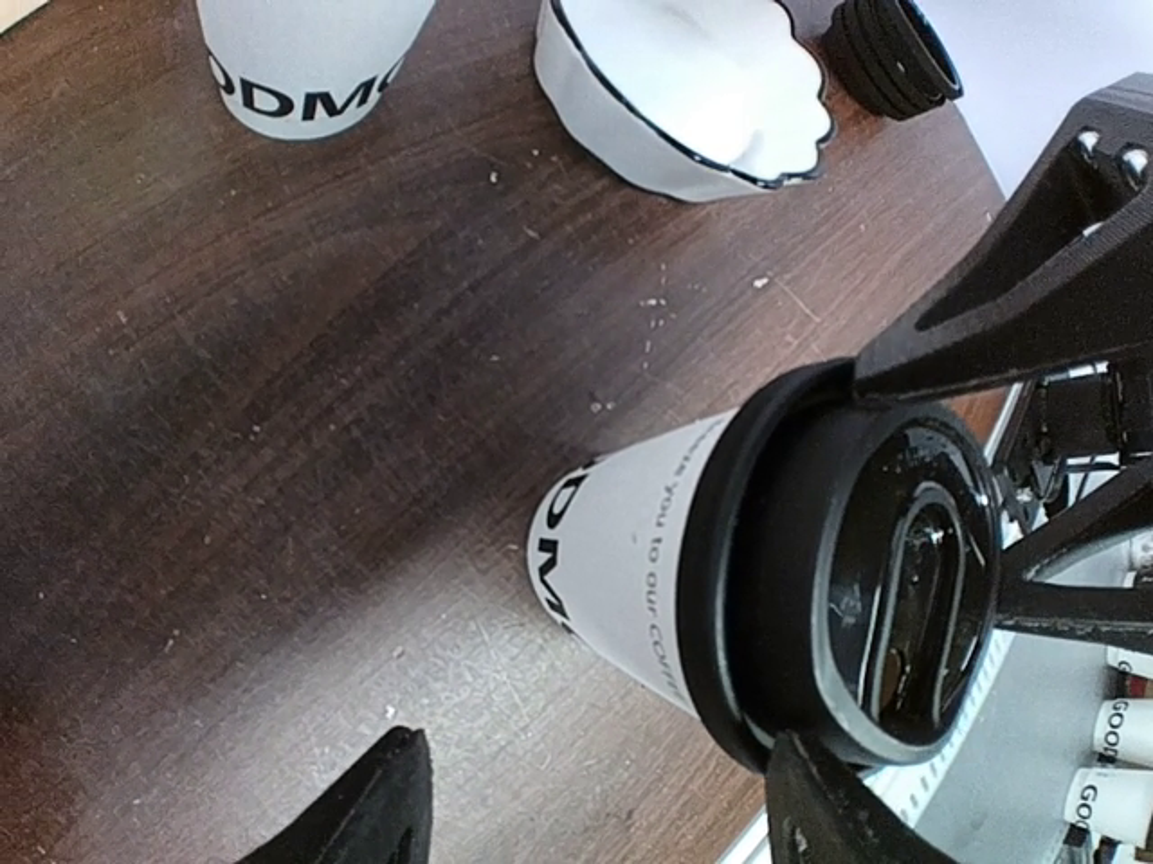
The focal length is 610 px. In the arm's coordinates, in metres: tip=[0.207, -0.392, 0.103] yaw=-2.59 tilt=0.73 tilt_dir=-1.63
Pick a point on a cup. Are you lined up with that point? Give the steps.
Cup: pixel (629, 558)
Spot straight below the gripper: (458, 660)
Error right in the image ≈ 0.013 m
Error up in the image ≈ 0.035 m
Image right, in the arm's axes = (cos(yaw), sin(yaw)) = (cos(-2.59), sin(-2.59)) = (-0.852, -0.524)
Image up, in the arm's axes = (-sin(yaw), cos(yaw)) = (0.524, -0.852)
Move = error right × image right + error up × image up = 0.013 × (-0.852, -0.524) + 0.035 × (0.524, -0.852) = (0.007, -0.037) m
Target = tip + move = (0.207, -0.392) + (0.007, -0.037) = (0.214, -0.429) m
Length of the move = √(0.007² + (-0.037)²) = 0.038 m
Lined up (within 0.02 m)? 0.038 ≥ 0.02, so no
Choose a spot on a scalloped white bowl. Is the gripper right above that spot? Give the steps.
Scalloped white bowl: pixel (692, 90)
Spot straight below the gripper: (458, 660)
Error right in the image ≈ 0.089 m
Error up in the image ≈ 0.234 m
Image right, in the arm's axes = (cos(yaw), sin(yaw)) = (cos(-2.59), sin(-2.59)) = (-0.852, -0.524)
Image up, in the arm's axes = (-sin(yaw), cos(yaw)) = (0.524, -0.852)
Move = error right × image right + error up × image up = 0.089 × (-0.852, -0.524) + 0.234 × (0.524, -0.852) = (0.047, -0.246) m
Target = tip + move = (0.207, -0.392) + (0.047, -0.246) = (0.254, -0.638) m
Length of the move = √(0.047² + (-0.246)²) = 0.250 m
Lined up (within 0.02 m)? 0.250 ≥ 0.02, so no
